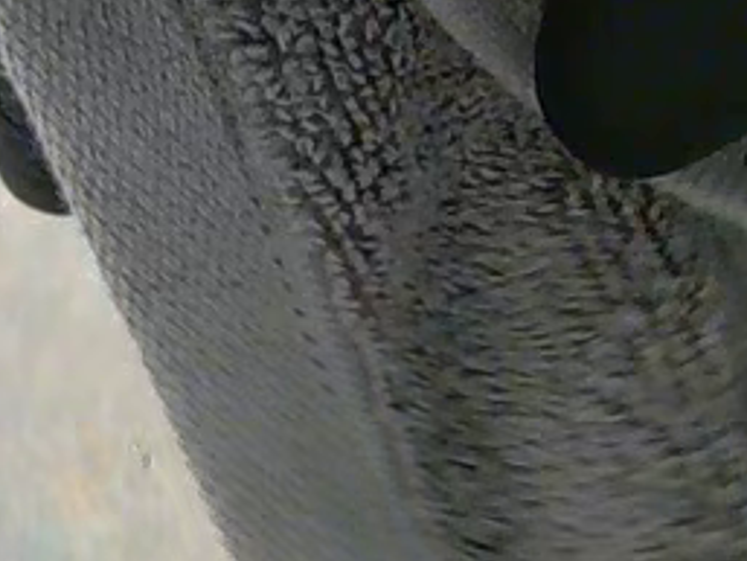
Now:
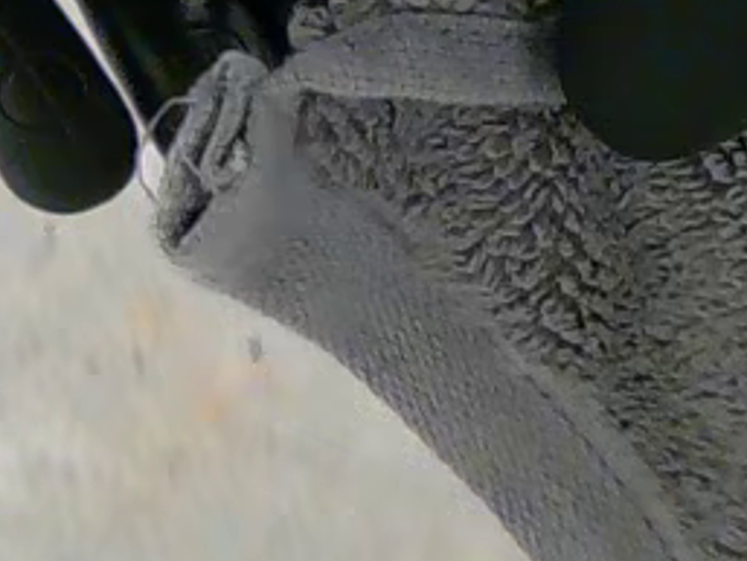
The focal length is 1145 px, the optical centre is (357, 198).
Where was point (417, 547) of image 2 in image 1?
[112, 404]
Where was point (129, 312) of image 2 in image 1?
out of view
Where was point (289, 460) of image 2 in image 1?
[0, 316]
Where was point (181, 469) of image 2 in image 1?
out of view
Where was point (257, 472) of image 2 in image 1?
out of view
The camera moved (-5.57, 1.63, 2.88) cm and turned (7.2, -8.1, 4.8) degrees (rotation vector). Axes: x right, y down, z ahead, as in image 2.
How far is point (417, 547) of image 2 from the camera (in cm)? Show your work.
Same point in image 1: (112, 404)
Lens distortion: small
Corrected for the turn = (112, 404) rotated by (-7.2, 8.1, -4.8) degrees = (297, 565)
Disparity in x = 297 - 417 = -120 px
Pixels from centre = 297 - 357 = -60 px
Depth = (focal length × move right - pixels from centre × move ahead) / disparity = (1145 × (-5.57) - (-60) × 2.88) / (-120) = (-6377.65 - (-172.8)) / (-120) = -6204.85 / (-120) = 51.7 cm
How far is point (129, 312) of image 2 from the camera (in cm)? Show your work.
Same point in image 1: out of view, so can't triangulate
Depth by eye ≈ 60.8 cm
